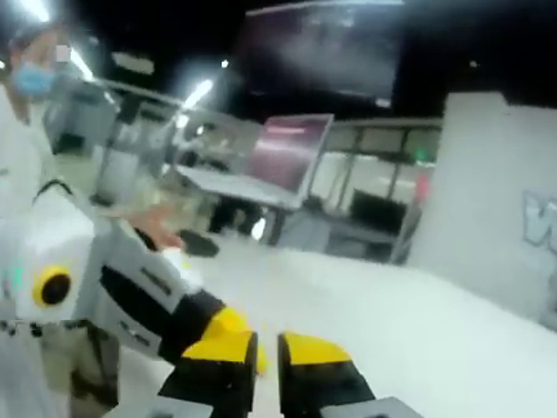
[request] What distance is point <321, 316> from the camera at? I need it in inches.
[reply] 16
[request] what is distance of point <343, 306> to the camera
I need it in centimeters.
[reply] 47
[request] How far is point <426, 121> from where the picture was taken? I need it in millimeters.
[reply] 3410
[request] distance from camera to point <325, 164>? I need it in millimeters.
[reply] 5000
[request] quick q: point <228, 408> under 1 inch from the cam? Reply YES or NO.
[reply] NO
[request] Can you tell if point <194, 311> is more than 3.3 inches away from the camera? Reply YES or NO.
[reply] YES
